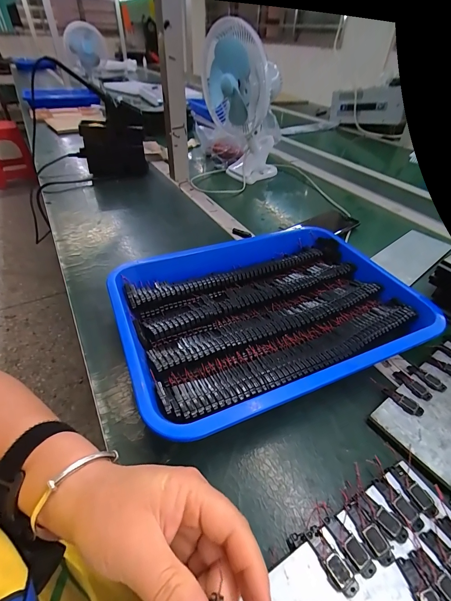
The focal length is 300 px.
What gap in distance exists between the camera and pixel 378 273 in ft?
1.378

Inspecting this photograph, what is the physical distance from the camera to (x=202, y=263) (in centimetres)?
45.7

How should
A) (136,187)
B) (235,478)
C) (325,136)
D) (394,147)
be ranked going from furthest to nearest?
(325,136) > (394,147) > (136,187) > (235,478)

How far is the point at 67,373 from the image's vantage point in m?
1.232

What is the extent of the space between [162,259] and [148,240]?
0.168 meters

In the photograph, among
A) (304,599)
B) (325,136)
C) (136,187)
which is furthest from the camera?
(325,136)

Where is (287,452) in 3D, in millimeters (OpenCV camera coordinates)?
(56, 139, 275)

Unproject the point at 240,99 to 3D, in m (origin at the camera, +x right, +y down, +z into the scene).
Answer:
(0.032, -0.443, 0.660)

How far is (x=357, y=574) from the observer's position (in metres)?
0.201

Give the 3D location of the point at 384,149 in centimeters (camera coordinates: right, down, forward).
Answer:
(65.0, -61.6, 122.2)

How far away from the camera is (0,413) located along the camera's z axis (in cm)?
24.5

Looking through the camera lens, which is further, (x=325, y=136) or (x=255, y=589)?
(x=325, y=136)

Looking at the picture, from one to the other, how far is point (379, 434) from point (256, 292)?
20.6 centimetres

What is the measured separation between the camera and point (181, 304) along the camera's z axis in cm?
39.7

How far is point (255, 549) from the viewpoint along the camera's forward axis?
160 millimetres

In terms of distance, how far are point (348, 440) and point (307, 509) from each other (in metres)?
0.077

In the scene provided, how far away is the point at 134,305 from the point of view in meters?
0.379

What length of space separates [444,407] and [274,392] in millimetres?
187

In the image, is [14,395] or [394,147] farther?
[394,147]

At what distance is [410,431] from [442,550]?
0.308ft

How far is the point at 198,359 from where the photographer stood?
313mm

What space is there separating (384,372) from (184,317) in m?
0.240
